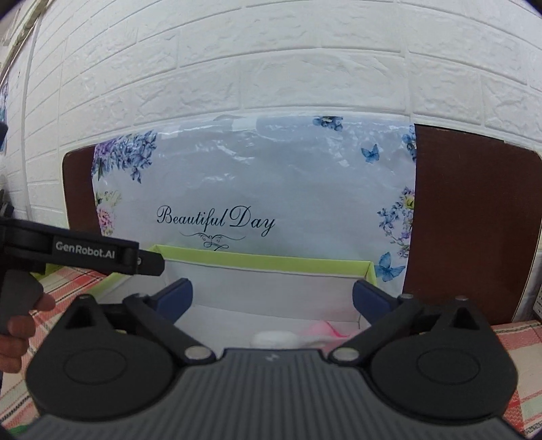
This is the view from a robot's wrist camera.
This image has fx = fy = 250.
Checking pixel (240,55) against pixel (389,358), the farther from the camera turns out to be pixel (240,55).
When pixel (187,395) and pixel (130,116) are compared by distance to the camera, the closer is pixel (187,395).
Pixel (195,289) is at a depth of 32.1 centimeters.
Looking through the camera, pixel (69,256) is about 10.9 centimeters away.
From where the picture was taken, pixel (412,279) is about 25.4 centimeters away.
